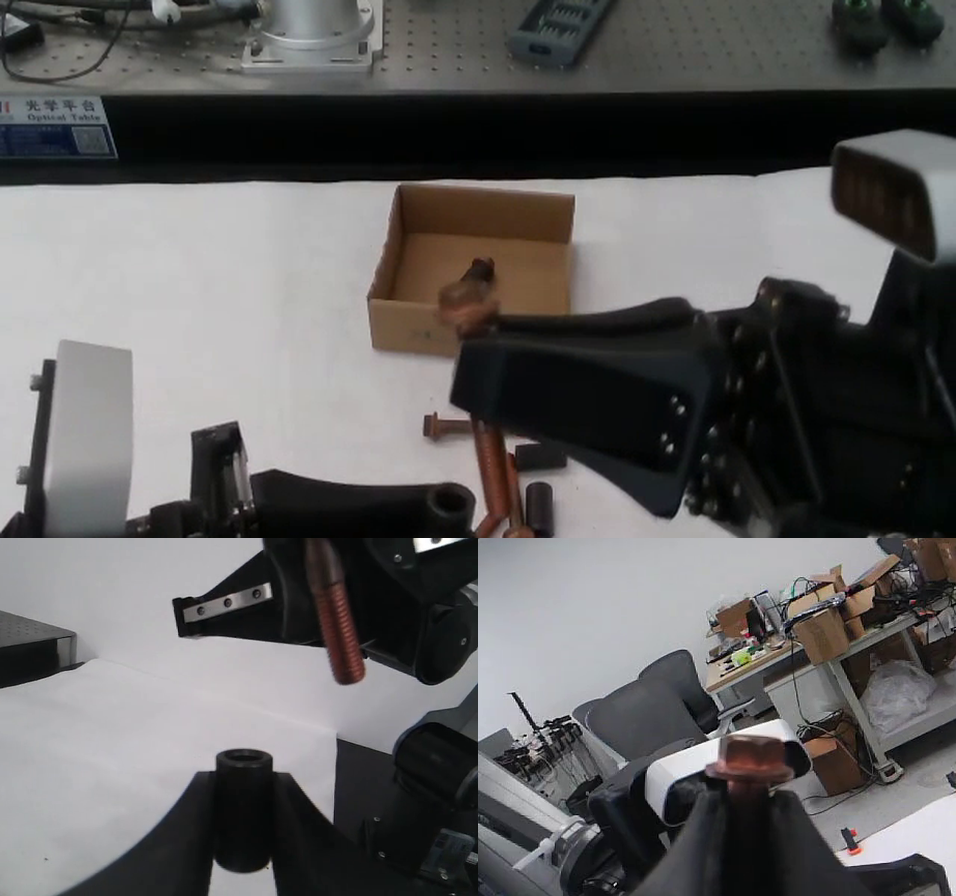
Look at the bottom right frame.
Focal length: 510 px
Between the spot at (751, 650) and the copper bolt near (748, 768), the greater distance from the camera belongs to the spot at (751, 650).
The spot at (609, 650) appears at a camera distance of 3.70 metres.
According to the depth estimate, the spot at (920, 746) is 2.48 metres from the camera.
